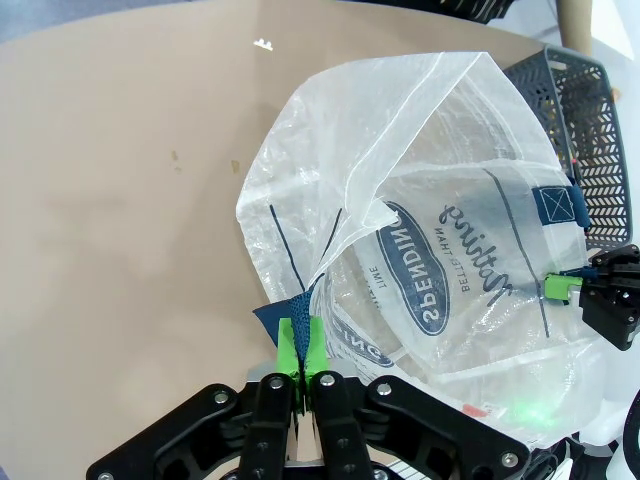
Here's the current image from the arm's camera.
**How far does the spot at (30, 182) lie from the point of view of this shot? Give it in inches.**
around 10.3 inches

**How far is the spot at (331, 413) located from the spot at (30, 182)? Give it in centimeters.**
around 35.4 centimeters

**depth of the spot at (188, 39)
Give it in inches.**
around 12.1 inches

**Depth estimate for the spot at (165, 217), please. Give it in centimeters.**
around 31.6 centimeters

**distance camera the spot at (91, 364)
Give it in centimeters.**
around 29.3 centimeters

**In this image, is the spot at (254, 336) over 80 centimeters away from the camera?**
no

